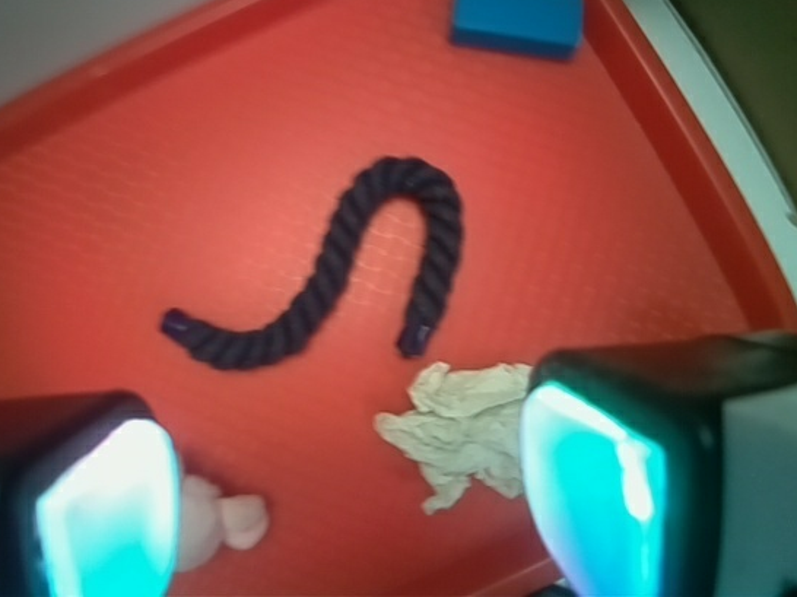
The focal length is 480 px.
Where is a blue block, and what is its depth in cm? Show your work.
Location: (502, 16)
Edges: (455, 9), (582, 27)
Size in pixels = √((582 − 455)² + (27 − 9)²) = 128 px
True size ≈ 6.1 cm
Depth = focal length × true size / size in pixels = 480 × 6.1 / 128 = 22.9 cm
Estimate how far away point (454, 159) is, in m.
0.227
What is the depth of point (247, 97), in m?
0.235
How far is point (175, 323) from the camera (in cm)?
21.6
